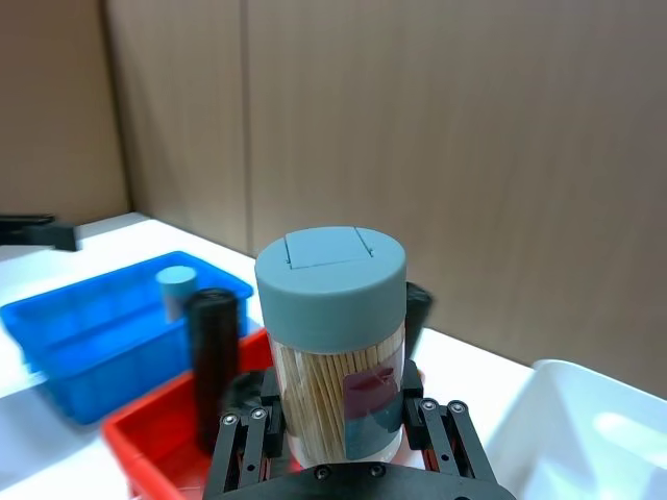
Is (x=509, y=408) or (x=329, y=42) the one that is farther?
(x=329, y=42)

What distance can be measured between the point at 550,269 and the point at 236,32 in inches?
22.62

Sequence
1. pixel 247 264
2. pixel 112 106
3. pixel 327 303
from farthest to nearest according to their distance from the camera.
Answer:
pixel 112 106, pixel 247 264, pixel 327 303

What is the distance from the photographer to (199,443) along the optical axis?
0.384 metres

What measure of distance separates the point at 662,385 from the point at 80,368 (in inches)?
24.29

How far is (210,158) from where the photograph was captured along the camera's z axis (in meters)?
0.770

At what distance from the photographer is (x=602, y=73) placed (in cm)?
40.4

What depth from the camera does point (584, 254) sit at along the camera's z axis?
46.4 centimetres

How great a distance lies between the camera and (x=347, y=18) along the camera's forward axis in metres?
0.536

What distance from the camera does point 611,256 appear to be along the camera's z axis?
0.449 meters

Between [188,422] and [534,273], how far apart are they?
0.424 meters

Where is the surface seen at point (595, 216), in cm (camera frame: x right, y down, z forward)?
(28.9, -3.8, 44.5)

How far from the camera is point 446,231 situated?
550 millimetres

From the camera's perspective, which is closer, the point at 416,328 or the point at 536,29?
the point at 416,328

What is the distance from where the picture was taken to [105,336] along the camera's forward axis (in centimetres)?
54.0

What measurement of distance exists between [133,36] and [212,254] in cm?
44.2

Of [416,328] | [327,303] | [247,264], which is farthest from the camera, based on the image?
[247,264]

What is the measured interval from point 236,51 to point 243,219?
0.940ft

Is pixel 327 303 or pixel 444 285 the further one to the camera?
pixel 444 285

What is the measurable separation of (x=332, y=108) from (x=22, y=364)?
0.514m

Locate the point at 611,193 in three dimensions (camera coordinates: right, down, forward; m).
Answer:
(0.297, -0.061, 0.431)

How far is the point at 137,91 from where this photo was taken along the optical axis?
82.4cm

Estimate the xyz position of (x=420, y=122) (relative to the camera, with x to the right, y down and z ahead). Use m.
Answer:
(0.114, -0.164, 0.524)
